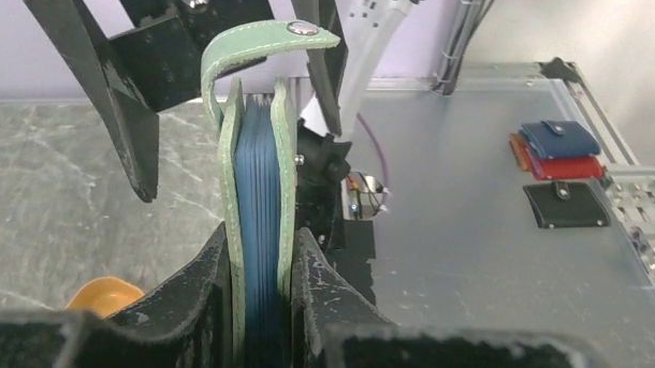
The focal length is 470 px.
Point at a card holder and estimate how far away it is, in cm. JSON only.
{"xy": [557, 138], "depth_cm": 75.1}
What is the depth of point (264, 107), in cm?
12.1
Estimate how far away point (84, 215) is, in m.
0.720
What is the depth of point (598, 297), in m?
0.625
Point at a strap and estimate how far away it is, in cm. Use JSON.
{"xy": [261, 39], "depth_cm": 13.6}
